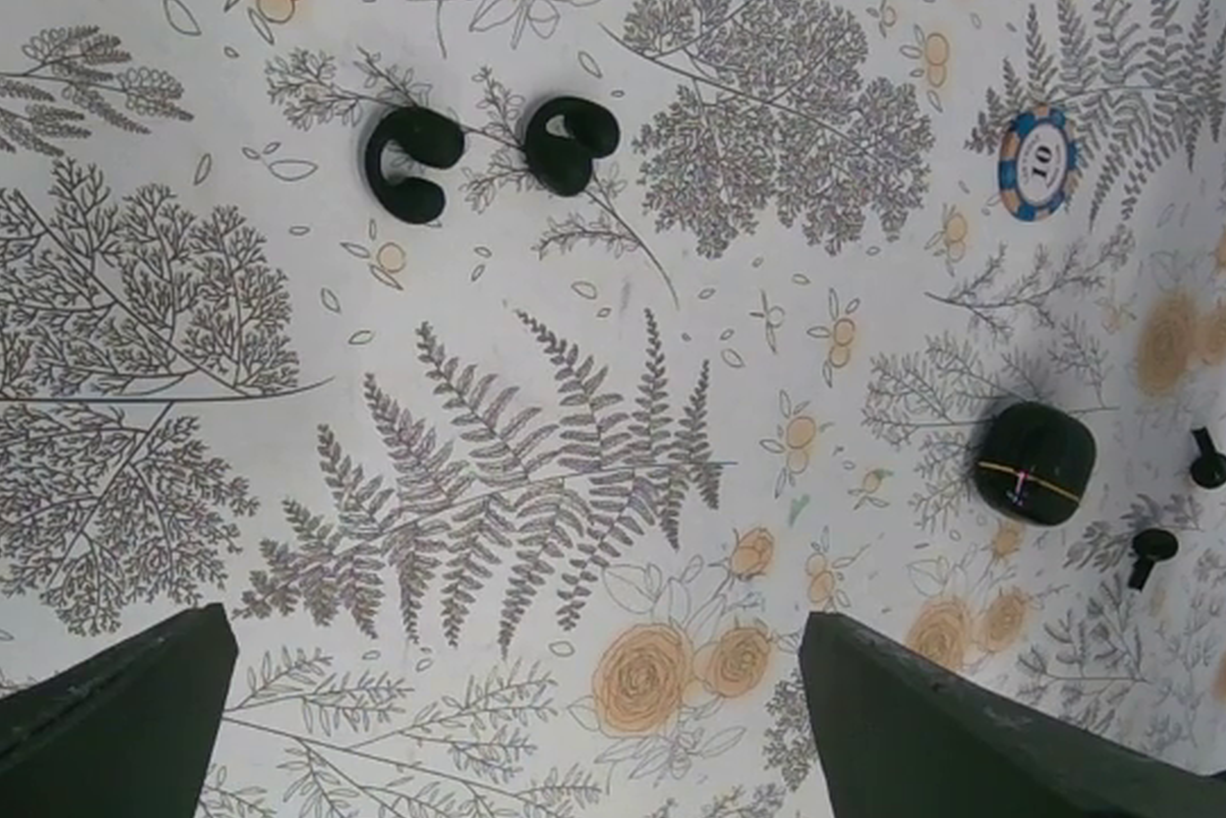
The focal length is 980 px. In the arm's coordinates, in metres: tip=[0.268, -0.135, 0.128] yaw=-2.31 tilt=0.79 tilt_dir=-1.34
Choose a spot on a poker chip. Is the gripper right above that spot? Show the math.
Poker chip: pixel (1039, 168)
Going straight down, the gripper lands at: (291, 481)
Offset right in the image ≈ 0.278 m
Offset up in the image ≈ 0.088 m
Image right, in the arm's axes = (cos(yaw), sin(yaw)) = (cos(-2.31), sin(-2.31)) = (-0.674, -0.739)
Image up, in the arm's axes = (-sin(yaw), cos(yaw)) = (0.739, -0.674)
Move = offset right × image right + offset up × image up = 0.278 × (-0.674, -0.739) + 0.088 × (0.739, -0.674) = (-0.122, -0.265) m
New position = tip + move = (0.268, -0.135) + (-0.122, -0.265) = (0.146, -0.400) m
Distance to move = √((-0.122)² + (-0.265)²) = 0.292 m
Lined up (within 0.02 m)? 0.292 ≥ 0.02, so no
